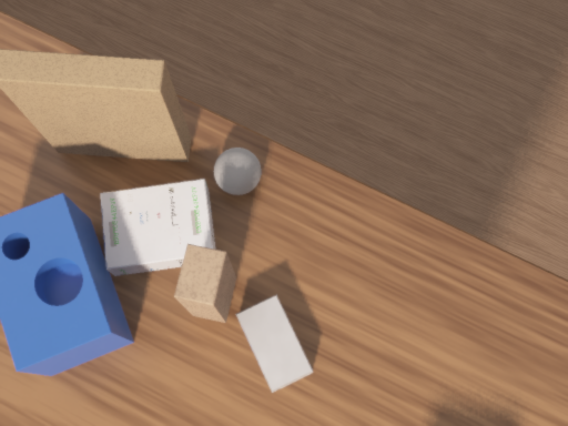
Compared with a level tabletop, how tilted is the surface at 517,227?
0°.
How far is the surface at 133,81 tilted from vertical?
90°.
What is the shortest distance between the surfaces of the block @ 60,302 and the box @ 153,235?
0.003 metres.
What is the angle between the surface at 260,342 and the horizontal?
0°.
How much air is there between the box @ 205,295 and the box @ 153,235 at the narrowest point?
0.006 metres.
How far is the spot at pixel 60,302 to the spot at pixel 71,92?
0.134 metres.
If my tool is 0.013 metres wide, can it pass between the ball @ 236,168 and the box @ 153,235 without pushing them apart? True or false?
False.
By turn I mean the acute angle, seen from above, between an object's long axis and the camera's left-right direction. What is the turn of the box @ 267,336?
64°.
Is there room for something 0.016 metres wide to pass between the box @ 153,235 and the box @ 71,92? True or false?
True.
